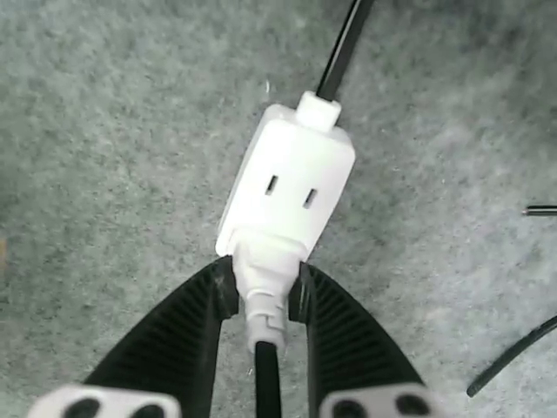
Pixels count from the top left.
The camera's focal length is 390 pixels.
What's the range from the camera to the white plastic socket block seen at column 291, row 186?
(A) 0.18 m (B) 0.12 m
B
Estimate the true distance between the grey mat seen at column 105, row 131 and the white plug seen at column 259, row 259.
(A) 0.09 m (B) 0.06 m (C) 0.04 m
B
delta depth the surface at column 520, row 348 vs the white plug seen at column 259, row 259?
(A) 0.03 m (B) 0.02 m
A
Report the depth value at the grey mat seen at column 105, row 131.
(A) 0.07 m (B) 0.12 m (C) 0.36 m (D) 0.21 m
B
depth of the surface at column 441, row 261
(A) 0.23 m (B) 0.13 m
B
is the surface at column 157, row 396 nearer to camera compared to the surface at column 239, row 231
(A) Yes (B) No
A
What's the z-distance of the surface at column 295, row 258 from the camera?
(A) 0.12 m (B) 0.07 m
A
